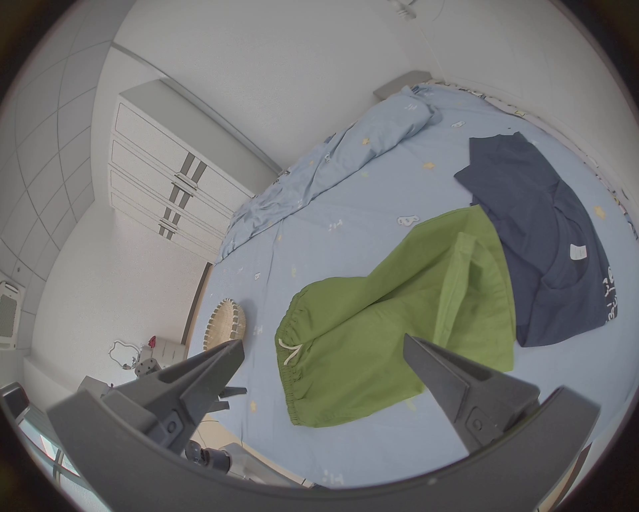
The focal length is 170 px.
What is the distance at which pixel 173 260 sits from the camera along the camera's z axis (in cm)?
199.8

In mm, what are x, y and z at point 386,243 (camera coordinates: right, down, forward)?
(158, -30, 385)

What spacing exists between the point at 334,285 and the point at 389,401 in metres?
0.239

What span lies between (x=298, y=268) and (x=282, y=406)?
400mm

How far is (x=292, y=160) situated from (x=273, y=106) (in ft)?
1.784

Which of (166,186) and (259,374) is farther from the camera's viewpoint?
(166,186)

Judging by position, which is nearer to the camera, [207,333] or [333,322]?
[333,322]

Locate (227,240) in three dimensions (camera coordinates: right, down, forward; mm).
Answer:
(-680, -116, 1187)

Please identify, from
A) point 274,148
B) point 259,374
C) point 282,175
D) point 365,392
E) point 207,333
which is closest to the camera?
point 365,392

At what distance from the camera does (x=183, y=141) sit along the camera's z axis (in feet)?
3.002

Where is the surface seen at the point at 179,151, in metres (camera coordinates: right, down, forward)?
(-1.068, -0.806, 0.966)

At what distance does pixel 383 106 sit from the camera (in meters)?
0.572

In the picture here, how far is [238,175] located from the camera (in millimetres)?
1269

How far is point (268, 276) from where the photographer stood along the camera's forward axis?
649 mm

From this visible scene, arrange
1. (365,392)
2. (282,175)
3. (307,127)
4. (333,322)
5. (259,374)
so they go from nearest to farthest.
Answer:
(365,392)
(333,322)
(259,374)
(282,175)
(307,127)

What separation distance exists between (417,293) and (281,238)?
1.901ft

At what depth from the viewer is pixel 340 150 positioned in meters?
0.644

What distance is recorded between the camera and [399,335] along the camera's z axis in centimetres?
24.3

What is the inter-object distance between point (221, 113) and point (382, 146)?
5.112ft

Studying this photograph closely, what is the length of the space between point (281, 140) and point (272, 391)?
1.804 metres

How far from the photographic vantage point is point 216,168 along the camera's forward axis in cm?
113.2

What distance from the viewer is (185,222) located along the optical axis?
1600mm
